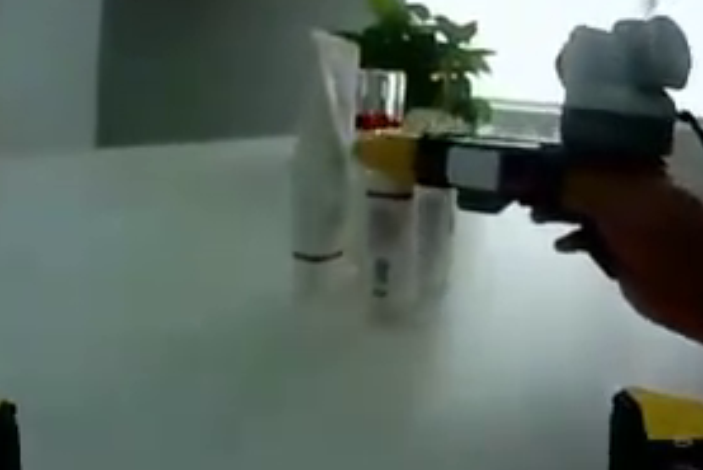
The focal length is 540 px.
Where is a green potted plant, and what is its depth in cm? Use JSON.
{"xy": [414, 41], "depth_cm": 100.2}
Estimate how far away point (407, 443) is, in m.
0.207
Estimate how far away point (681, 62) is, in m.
0.220
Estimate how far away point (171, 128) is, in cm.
339.9
